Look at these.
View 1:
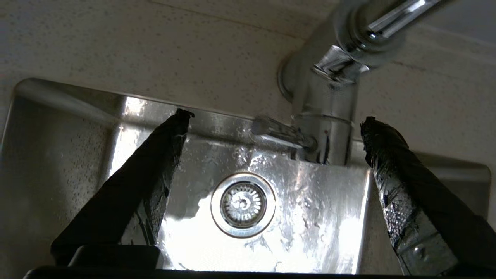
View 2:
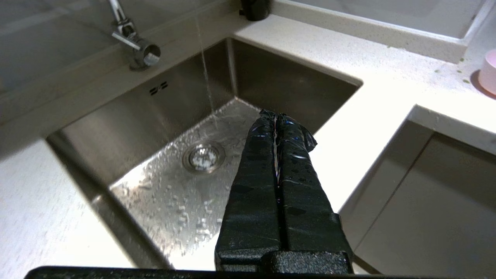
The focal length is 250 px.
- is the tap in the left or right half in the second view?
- left
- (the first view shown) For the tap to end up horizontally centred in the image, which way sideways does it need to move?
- left
